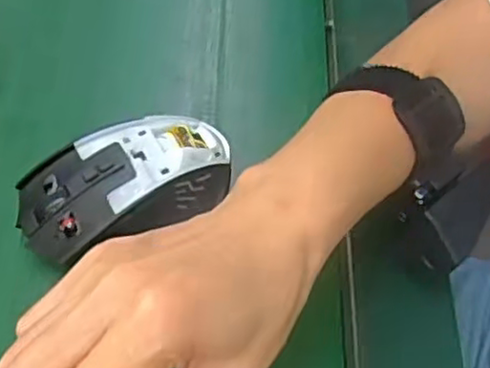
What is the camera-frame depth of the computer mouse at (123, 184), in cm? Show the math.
Edges: (17, 227), (227, 140)
Actual span across the view ≈ 12.3 cm
Span in pixels = √((227 − 17)² + (227 − 140)²) = 227 px
Focal length ≈ 660 px
Distance from the camera = focal length × actual span ÷ span in pixels = 660 × 12.3 ÷ 227 = 35.8 cm
